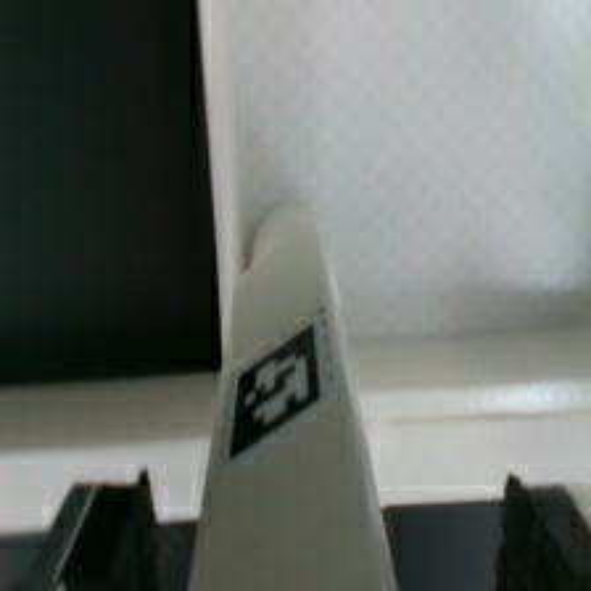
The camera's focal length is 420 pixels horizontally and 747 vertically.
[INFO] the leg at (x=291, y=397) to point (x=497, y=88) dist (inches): 4.7
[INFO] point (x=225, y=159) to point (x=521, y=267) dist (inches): 4.9
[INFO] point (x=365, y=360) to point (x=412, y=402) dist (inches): 0.8
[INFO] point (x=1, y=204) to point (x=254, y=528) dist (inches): 5.8
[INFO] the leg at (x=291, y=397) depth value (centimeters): 8.7
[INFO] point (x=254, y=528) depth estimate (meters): 0.069
